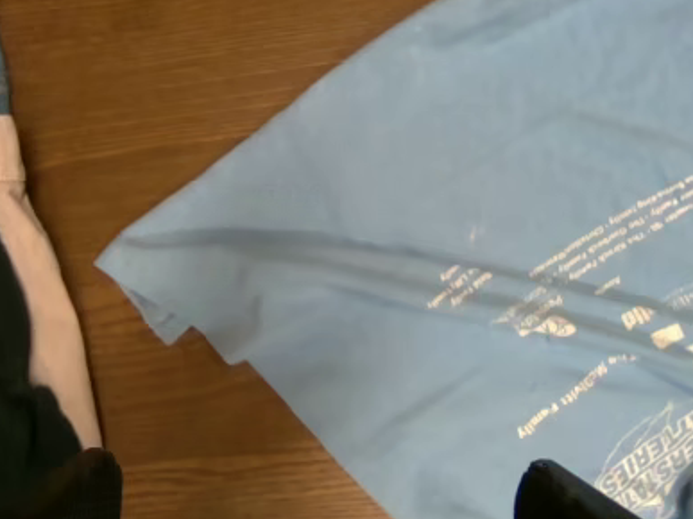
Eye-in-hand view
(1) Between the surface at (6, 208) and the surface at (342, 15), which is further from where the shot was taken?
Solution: The surface at (342, 15).
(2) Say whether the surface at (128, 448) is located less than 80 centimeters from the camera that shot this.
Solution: Yes.
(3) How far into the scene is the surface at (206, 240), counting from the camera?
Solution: 39.4 centimeters.
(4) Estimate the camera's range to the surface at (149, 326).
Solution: 38.8 centimeters.
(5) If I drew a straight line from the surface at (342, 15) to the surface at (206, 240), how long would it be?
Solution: 18.3 centimeters.
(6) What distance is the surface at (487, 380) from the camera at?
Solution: 39.6 centimeters.
